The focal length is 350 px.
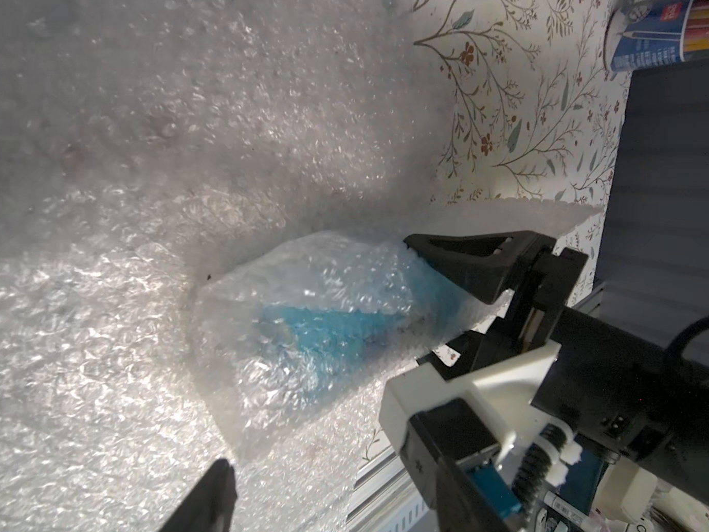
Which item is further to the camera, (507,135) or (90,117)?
(507,135)

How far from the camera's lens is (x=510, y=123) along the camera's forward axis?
0.350 metres

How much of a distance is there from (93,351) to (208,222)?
7.8 centimetres

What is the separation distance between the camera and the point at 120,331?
0.157 meters

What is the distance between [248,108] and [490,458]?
18.3 centimetres

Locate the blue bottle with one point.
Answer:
[317, 334]

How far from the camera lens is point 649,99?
0.576 m

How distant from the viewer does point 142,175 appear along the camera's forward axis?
152 mm

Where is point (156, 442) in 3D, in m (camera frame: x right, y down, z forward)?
(-0.108, 0.090, 0.178)

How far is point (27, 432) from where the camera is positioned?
0.139 m

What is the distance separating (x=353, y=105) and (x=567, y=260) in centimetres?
14.7

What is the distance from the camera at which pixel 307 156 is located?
0.206m

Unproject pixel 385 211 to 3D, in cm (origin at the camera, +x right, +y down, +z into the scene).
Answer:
(2.2, -3.7, 26.0)

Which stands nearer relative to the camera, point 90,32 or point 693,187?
point 90,32

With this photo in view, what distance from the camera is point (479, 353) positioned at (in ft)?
0.616

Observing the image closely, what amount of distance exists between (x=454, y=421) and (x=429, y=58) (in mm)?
232

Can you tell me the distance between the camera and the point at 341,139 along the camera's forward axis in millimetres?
220

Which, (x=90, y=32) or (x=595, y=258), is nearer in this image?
(x=90, y=32)
